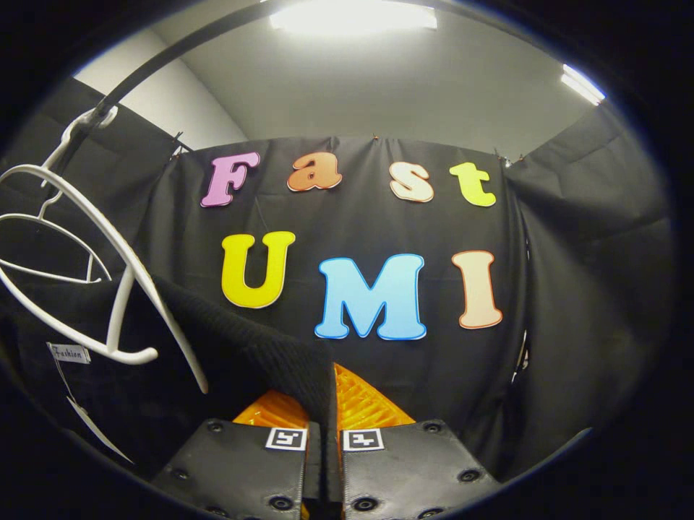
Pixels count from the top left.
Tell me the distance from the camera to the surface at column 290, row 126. 222.1 centimeters
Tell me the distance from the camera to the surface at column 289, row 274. 74.5 centimeters
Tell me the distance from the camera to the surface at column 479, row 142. 211.1 centimeters
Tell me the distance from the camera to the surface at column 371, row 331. 67.0 centimeters
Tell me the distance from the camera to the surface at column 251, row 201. 85.9 centimeters
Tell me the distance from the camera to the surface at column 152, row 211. 77.3 centimeters
